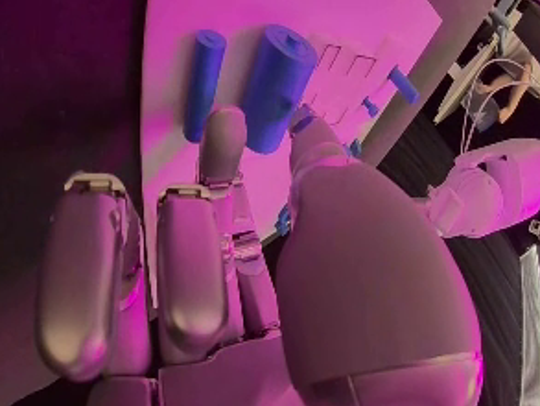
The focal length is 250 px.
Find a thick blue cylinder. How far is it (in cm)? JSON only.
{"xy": [286, 61], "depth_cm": 11.6}
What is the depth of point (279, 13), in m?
0.128
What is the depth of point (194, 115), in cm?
11.8
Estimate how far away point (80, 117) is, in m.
0.090
